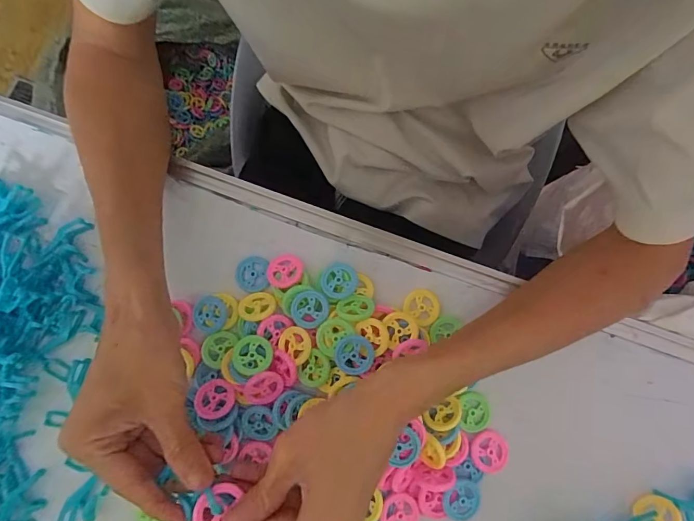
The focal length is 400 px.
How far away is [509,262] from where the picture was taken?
598 mm

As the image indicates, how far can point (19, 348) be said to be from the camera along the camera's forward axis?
13.31 inches

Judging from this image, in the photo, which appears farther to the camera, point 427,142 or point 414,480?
point 427,142

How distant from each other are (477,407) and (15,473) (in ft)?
1.188

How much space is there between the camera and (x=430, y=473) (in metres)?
0.295

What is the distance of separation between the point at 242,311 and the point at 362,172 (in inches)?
7.56

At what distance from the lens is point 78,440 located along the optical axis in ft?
0.782

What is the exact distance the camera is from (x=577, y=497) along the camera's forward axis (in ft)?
0.992

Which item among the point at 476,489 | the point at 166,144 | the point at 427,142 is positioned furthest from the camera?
the point at 427,142

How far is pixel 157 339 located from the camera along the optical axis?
10.30 inches

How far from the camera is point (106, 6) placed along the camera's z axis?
301mm

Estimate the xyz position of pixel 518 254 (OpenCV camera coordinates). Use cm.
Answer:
(25.9, -0.9, 58.7)

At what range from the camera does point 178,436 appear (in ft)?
0.825

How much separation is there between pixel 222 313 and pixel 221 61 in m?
0.775

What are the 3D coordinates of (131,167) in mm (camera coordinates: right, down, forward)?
(-158, -69, 311)

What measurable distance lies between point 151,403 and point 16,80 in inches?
41.39

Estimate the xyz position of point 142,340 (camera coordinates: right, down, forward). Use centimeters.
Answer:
(-12.4, 4.9, 25.7)

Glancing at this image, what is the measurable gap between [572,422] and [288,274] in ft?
0.893

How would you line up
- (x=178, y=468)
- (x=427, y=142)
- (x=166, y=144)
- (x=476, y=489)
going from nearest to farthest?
1. (x=178, y=468)
2. (x=476, y=489)
3. (x=166, y=144)
4. (x=427, y=142)

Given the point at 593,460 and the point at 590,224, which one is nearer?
the point at 593,460

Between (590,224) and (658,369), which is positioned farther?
(590,224)

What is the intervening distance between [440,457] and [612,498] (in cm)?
14.2

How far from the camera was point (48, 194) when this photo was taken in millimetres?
374
